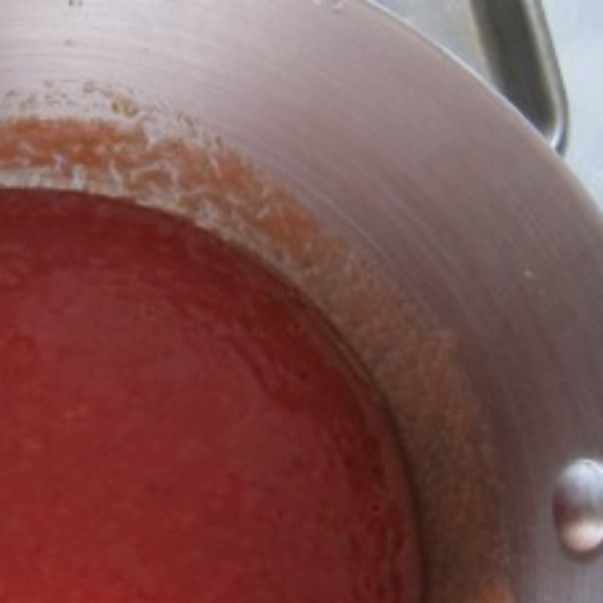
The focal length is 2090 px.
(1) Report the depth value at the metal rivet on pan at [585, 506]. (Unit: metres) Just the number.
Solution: 0.345
